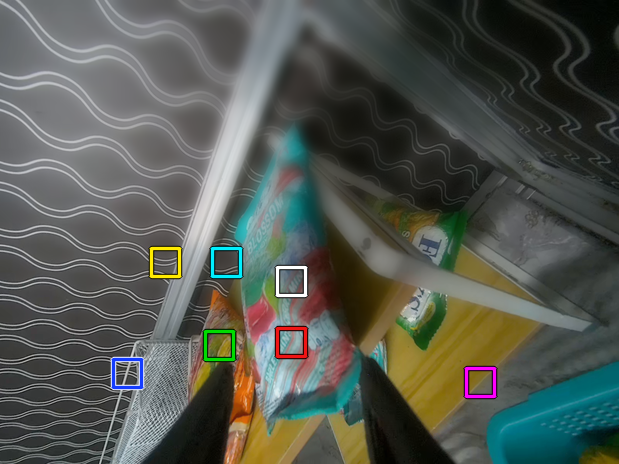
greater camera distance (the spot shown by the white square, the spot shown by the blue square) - the spot shown by the blue square
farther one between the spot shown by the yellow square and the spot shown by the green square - the spot shown by the yellow square
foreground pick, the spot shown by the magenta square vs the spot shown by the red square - the spot shown by the red square
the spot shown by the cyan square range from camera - 39.3cm
